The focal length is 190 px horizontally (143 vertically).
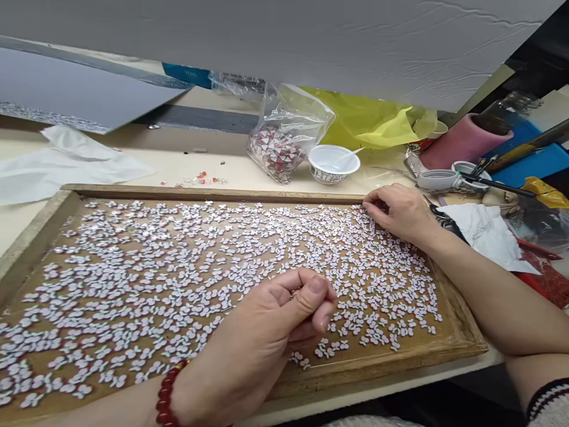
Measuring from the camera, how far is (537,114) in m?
0.259

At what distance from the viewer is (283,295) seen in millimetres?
160

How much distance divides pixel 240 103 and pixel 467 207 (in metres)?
0.543

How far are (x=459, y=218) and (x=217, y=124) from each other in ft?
1.632

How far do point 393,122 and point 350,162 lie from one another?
0.098 meters

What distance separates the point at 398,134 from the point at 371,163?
12.4 centimetres

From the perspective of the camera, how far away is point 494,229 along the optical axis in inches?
10.27

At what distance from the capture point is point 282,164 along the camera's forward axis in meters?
0.287

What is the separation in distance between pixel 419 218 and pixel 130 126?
500 mm

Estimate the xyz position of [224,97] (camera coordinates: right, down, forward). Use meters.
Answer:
(-0.128, -0.342, 0.449)

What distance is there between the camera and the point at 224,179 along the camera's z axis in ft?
1.036

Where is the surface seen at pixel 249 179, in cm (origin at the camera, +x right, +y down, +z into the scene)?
(-5.3, -7.3, 31.9)

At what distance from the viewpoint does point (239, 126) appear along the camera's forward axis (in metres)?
0.399

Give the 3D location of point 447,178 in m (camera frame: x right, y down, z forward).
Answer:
(0.289, -0.082, 0.283)

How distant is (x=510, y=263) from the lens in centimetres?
22.2

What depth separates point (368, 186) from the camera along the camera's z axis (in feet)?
1.057

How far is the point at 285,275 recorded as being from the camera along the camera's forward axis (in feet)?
0.567

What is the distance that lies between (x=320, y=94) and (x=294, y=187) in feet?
0.755
